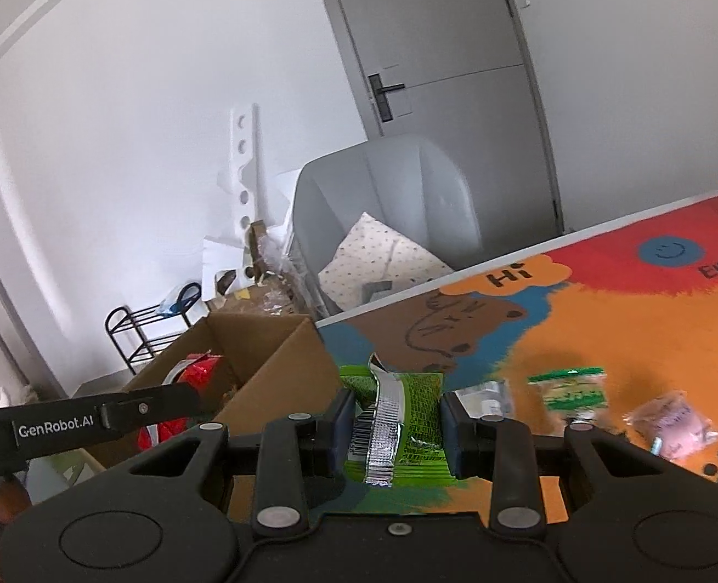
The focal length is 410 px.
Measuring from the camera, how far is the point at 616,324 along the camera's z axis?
0.334 meters

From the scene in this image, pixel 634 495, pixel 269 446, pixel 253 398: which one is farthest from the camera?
pixel 253 398

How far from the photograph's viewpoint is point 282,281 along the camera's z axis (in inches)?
67.42

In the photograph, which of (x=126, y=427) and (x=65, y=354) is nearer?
(x=126, y=427)

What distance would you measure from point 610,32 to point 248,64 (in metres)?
1.485

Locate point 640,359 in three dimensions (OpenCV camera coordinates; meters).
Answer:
(0.235, 0.057, 0.282)

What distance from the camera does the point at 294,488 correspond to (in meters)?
0.066

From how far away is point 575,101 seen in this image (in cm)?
138.7

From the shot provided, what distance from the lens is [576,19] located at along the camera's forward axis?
1.113 m

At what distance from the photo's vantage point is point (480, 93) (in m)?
1.695

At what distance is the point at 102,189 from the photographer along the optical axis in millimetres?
1810

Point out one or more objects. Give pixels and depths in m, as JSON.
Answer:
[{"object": "pink packet", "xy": [673, 425], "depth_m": 0.194}, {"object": "green-topped cracker packet", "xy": [572, 392], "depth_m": 0.260}]

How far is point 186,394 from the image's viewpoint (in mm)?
170

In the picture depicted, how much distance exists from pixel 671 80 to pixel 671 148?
0.221 metres

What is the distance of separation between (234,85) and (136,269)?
1071 mm

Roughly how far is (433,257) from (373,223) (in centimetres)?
17.6

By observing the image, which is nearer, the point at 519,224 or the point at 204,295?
the point at 204,295

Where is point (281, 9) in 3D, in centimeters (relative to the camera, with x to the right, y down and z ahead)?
(-38.3, -127.8, 152.3)
